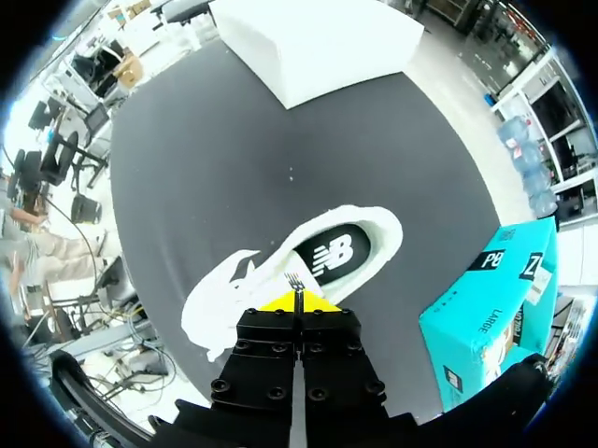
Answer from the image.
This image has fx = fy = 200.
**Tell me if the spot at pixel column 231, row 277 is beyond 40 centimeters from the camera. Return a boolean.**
false

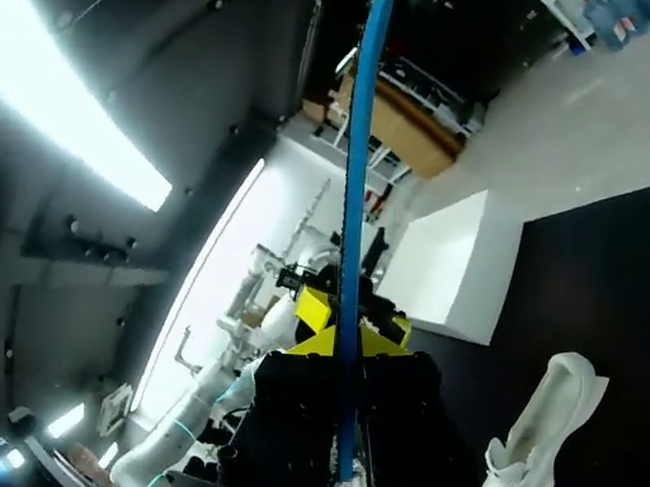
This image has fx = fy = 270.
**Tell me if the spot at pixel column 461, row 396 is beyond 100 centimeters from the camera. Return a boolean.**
false

